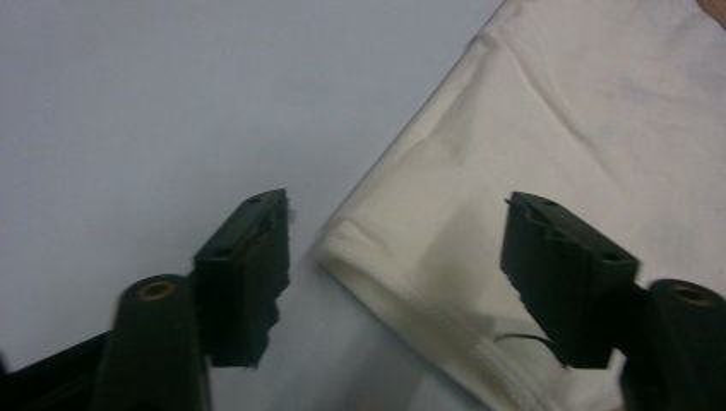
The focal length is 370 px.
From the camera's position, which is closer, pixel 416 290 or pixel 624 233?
pixel 416 290

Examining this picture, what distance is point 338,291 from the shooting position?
0.11 metres

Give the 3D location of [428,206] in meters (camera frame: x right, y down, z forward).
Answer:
(0.024, 0.000, 0.130)

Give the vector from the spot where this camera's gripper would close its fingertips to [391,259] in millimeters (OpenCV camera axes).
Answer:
(-1, 11, 7)

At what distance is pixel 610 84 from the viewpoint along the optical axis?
173 mm

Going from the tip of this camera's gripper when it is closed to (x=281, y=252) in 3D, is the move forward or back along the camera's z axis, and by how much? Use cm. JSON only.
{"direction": "back", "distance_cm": 2.5}

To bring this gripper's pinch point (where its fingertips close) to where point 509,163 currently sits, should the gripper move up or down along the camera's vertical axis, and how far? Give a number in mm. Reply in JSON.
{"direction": "up", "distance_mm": 23}

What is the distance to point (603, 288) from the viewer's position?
0.218 ft

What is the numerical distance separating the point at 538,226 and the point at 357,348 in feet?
0.20

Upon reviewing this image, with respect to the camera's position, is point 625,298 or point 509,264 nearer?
point 625,298

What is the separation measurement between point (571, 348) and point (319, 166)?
93 mm

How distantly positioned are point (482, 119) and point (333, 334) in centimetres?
10.3

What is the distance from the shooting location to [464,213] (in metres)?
0.13

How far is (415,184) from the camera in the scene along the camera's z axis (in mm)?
134

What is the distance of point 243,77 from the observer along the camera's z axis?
147 millimetres

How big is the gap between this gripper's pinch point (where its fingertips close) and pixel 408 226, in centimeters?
1.4

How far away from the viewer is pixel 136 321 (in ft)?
0.19

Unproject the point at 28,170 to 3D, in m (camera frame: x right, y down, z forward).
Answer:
(-0.109, -0.011, 0.120)

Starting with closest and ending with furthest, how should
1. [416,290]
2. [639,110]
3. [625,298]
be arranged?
[625,298] → [416,290] → [639,110]

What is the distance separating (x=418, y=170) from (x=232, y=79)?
0.08 metres

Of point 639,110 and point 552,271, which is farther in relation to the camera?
point 639,110

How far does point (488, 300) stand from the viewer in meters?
0.12

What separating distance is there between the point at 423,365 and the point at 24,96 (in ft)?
0.54

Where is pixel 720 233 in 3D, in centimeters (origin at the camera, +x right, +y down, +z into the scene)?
(13.8, 1.1, 14.1)

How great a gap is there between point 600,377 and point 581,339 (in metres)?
0.04

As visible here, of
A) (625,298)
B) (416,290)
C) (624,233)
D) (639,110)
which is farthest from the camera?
(639,110)

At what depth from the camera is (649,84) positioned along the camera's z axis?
177mm
